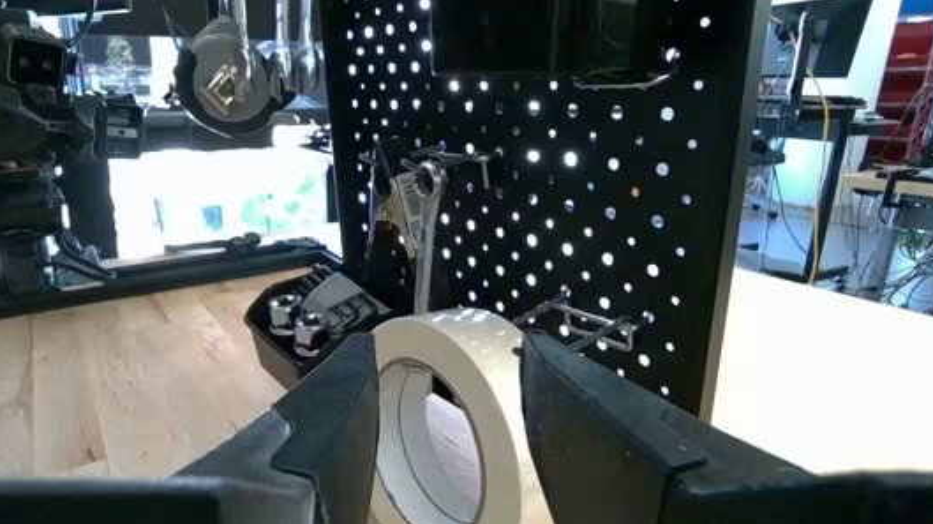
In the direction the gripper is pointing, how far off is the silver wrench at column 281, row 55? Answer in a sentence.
Moving straight along its axis, the tool tip reaches the level of the silver wrench at column 281, row 55 after 283 millimetres.

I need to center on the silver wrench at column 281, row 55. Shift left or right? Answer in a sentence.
Aligning the TCP with the silver wrench at column 281, row 55 requires a shift to the left.

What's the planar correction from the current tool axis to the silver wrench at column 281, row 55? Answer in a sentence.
Aligning the claw with the silver wrench at column 281, row 55 in the tool frame takes 85 millimetres to the left and 50 millimetres up.

